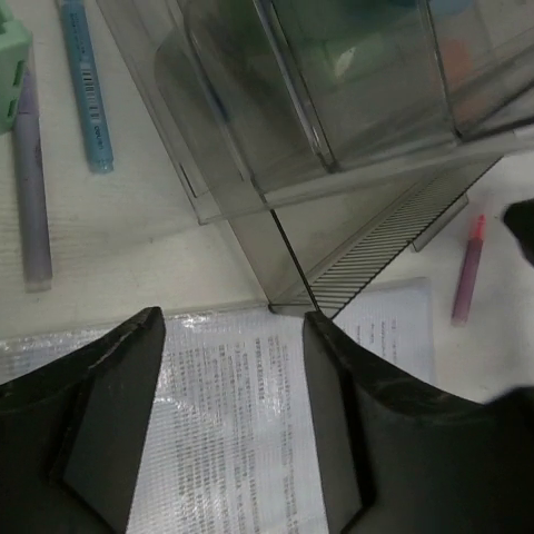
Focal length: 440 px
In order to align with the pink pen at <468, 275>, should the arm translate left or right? right
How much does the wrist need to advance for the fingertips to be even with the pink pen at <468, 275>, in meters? 0.159 m
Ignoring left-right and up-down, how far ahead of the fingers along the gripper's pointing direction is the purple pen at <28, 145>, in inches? 3.5 in
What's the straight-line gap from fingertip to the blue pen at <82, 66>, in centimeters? 15.4 cm
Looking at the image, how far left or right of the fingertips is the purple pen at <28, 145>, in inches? 3.7 in to the left
